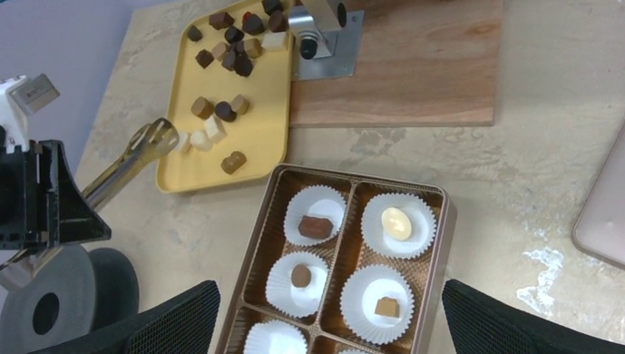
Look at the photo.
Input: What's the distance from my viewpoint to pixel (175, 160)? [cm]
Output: 59.7 centimetres.
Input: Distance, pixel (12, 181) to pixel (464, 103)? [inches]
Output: 17.3 inches.
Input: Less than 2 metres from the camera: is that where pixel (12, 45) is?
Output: Yep.
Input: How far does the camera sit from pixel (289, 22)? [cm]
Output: 48.0 centimetres.
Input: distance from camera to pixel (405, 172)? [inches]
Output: 17.2 inches.
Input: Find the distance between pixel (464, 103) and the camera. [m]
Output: 0.419 metres.
